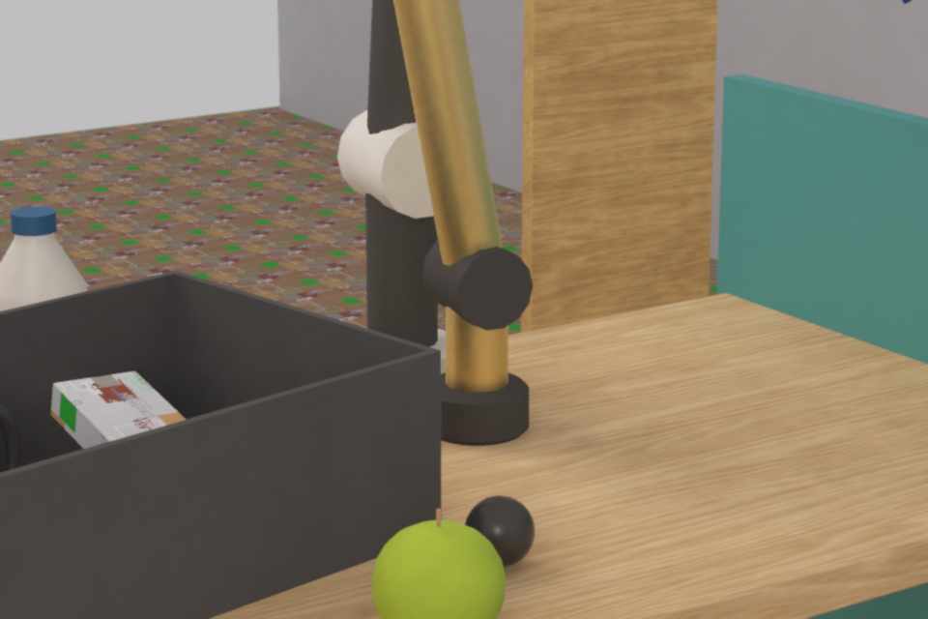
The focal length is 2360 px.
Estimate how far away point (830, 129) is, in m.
1.86
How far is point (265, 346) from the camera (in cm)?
155.0
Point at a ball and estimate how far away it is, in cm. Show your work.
Location: (504, 526)
Endpoints: (482, 501), (528, 551)
Span in the image = sqrt((528 - 482)^2 + (551 - 501)^2) = 68 px
Actual span: about 4.1 cm
Distance = focal length * actual span / span in the image = 2360 * 4.1 / 68 = 142.3 cm
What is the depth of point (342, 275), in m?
4.99
